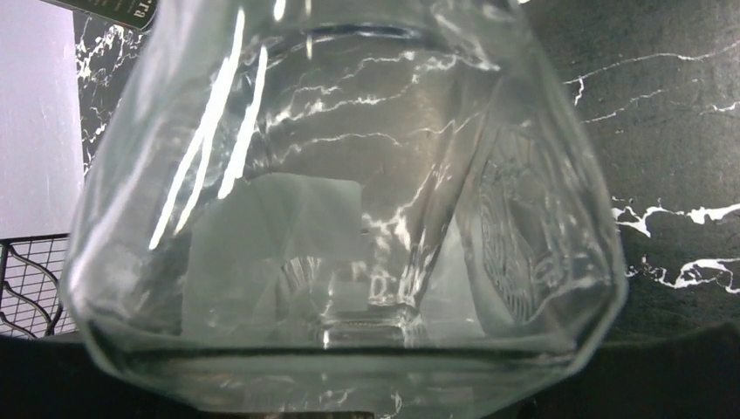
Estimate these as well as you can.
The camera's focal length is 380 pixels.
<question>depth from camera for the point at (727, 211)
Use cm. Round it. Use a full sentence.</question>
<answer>The range from the camera to the point at (727, 211) is 14 cm.</answer>
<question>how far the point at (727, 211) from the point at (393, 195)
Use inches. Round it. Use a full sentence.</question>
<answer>In the real scene, the point at (727, 211) and the point at (393, 195) are separated by 6 in, point to point.</answer>
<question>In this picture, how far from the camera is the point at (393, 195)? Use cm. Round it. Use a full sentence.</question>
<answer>The point at (393, 195) is at a depth of 22 cm.</answer>
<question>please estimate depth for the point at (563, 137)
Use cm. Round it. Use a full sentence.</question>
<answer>The point at (563, 137) appears at a camera distance of 17 cm.</answer>
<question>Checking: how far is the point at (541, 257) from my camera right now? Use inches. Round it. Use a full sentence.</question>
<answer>Seen from the camera, the point at (541, 257) lies at a depth of 7 in.</answer>
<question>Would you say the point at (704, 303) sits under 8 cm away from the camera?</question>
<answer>no</answer>
